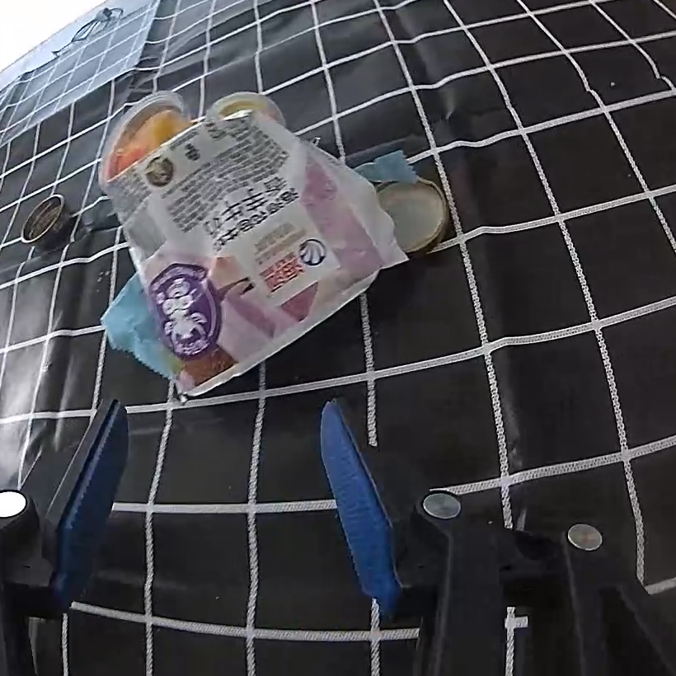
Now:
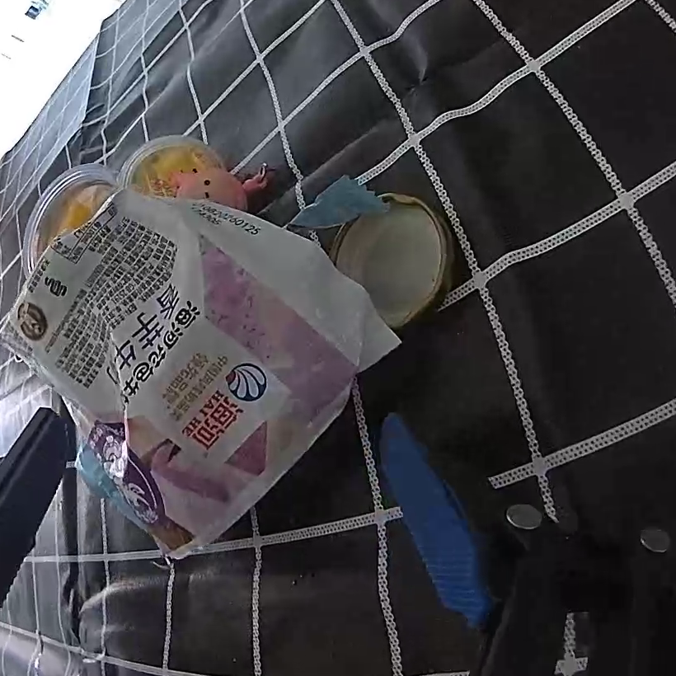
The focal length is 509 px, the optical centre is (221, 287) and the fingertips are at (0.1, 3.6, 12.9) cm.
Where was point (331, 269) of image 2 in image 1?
[376, 203]
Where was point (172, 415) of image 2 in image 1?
[256, 260]
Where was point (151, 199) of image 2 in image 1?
[276, 122]
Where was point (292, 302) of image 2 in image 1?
[355, 211]
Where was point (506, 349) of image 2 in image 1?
[472, 280]
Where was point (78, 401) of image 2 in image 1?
[166, 245]
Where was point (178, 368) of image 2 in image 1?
[272, 229]
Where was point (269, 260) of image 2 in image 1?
[345, 182]
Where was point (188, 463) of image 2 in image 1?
[255, 299]
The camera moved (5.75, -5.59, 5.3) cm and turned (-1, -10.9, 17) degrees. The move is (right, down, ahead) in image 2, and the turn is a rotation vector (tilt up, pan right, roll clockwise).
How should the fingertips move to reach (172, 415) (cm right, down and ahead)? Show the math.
Match in image 1: (256, 260)
Lens distortion: small
With the camera's turn undone = (256, 260) rotated by (1, 10.9, -17) degrees = (343, 226)
Parallax in y = 226 − 415 = -189 px
Pixels from centre = 226 − 287 = -61 px
Depth = (focal length × move down − pixels from centre × move ahead) / parallax = (509 × (-5.59) − (-61) × 5.3) / (-189) = (-2845.31 − (-323.3)) / (-189) = -2522.01 / (-189) = 13.3 cm
Right of the camera = (x − centre x) × depth / focal length = (172 − 221) × 13.3 / 509 = -1.3 cm
Down from the camera = (y − centre y) × depth / focal length = (415 − 287) × 13.3 / 509 = 3.3 cm
Offset = (right, down, depth) − fingertips = (-1.3, 3.3, 13.3) − (0.1, 3.6, 12.9) = (-1.4, -0.3, 0.4) cm
Would the fingertips close on that exact spot? maybe
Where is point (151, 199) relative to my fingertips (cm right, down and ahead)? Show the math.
Match in image 1: (276, 122)
Lens distortion: small
With the camera's turn undone = (276, 122) rotated by (1, 10.9, -17) degrees = (321, 83)
Parallax in x = 321 − 151 = 170 px
Pixels from centre = 321 − 221 = 100 px
Depth = (focal length × move right − pixels from centre × move ahead) / parallax = (509 × 5.75 − 100 × 5.3) / 170 = (2926.75 − 530) / 170 = 2396.75 / 170 = 14.1 cm
Right of the camera = (x − centre x) × depth / focal length = (151 − 221) × 14.1 / 509 = -1.9 cm
Down from the camera = (y − centre y) × depth / focal length = (199 − 287) × 14.1 / 509 = -2.4 cm
Offset = (right, down, depth) − fingertips = (-1.9, -2.4, 14.1) − (0.1, 3.6, 12.9) = (-2.0, -6.0, 1.2) cm
Would the fingertips close on that exact spot? no
